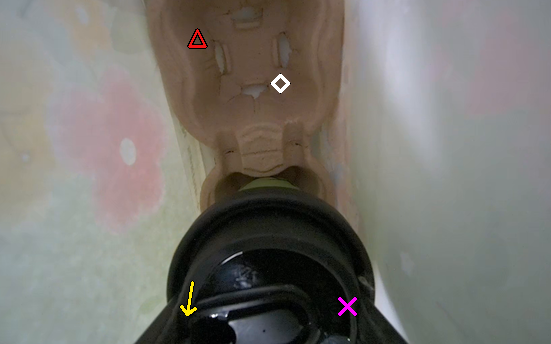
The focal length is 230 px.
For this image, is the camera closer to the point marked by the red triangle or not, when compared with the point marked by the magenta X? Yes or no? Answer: No.
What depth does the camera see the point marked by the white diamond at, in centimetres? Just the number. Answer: 15.6
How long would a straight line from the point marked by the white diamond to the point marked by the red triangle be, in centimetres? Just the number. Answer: 5.7
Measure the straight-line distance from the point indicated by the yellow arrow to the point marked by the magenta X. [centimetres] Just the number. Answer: 5.1
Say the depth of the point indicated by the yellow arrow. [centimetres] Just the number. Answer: 7.1
